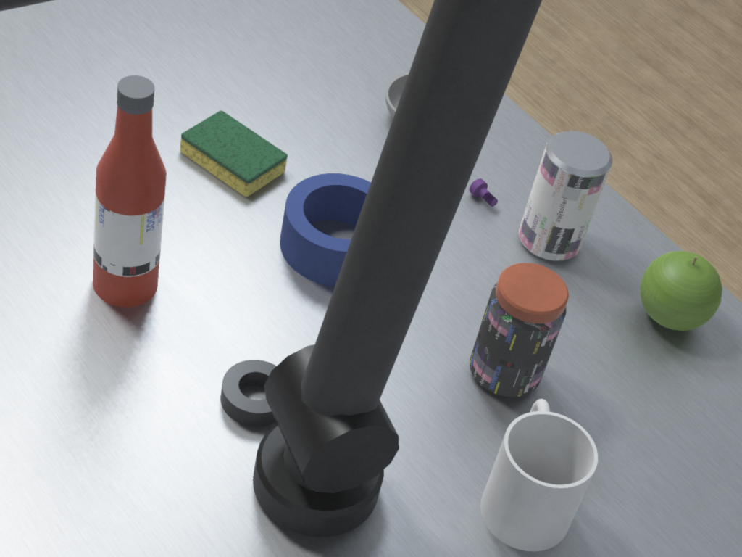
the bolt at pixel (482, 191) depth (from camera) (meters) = 1.46
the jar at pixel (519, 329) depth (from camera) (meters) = 1.22
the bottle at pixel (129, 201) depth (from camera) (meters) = 1.20
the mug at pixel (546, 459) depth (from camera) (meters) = 1.20
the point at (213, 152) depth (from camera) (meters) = 1.42
